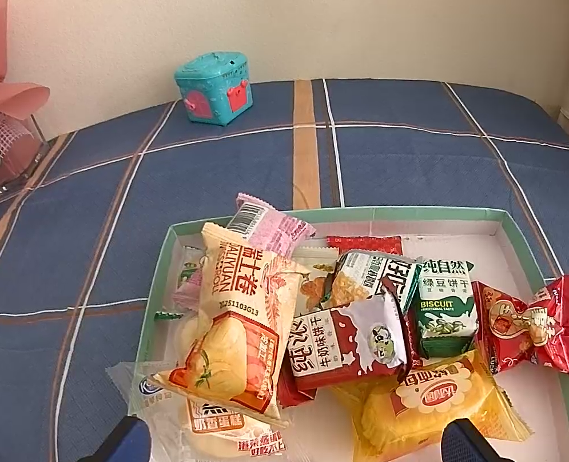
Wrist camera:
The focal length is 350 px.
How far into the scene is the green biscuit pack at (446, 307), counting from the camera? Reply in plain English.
From the look of it, the green biscuit pack at (446, 307) is 8 inches from the camera.
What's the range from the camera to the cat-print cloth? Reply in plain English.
This image doesn't seem to have a cat-print cloth in it.
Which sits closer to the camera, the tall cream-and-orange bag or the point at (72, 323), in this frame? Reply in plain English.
In the comparison between the tall cream-and-orange bag and the point at (72, 323), the closer to the camera is the tall cream-and-orange bag.
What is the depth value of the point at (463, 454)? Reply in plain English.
The estimated depth of the point at (463, 454) from the camera is 3 inches.
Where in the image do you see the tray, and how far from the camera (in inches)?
(504, 251), 10 inches
